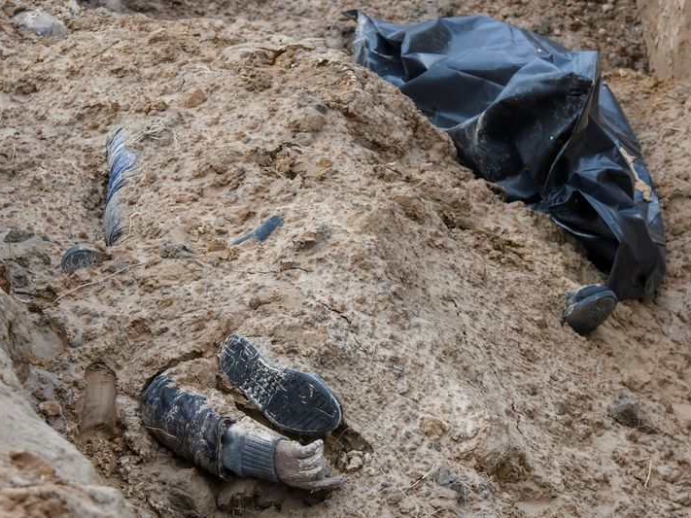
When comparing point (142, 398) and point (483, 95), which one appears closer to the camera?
point (142, 398)

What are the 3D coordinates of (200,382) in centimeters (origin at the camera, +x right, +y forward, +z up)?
(-38, 251, -32)

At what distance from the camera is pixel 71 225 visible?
11.0 feet

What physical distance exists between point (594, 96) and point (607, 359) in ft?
3.98

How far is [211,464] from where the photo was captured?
7.60 ft

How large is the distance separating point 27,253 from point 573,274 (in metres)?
2.05

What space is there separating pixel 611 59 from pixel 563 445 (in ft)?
11.1

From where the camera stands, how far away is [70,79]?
4213 mm

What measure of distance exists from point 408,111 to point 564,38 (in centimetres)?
203

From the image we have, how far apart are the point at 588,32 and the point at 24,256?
3894 mm

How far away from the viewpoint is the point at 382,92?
4.09 m

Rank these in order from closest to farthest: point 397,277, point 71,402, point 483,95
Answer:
point 71,402 < point 397,277 < point 483,95

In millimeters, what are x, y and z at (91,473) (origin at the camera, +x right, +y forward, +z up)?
(-452, 1719, -383)

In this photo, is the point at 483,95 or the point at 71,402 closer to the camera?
the point at 71,402

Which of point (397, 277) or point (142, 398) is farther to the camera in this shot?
point (397, 277)

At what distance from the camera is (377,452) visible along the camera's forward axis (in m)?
2.46

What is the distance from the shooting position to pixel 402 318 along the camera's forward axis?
2817 millimetres

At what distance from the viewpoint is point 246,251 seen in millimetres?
3027

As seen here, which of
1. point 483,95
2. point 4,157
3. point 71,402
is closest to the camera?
point 71,402

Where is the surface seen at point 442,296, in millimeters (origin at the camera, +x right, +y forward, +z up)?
(312, 3112, -122)

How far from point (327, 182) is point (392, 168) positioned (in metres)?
0.36

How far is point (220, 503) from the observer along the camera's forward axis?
91.0 inches

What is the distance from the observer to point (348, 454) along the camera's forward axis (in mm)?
2448
